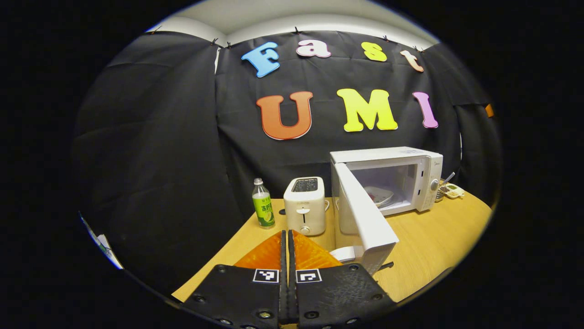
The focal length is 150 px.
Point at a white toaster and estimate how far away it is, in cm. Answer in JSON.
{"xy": [305, 191], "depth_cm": 42.3}
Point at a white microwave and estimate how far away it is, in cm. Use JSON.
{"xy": [386, 178], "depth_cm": 54.3}
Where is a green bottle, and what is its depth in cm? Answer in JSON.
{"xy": [260, 194], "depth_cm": 44.0}
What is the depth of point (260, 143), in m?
0.750
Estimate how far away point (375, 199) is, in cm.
47.5
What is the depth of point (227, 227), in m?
0.716
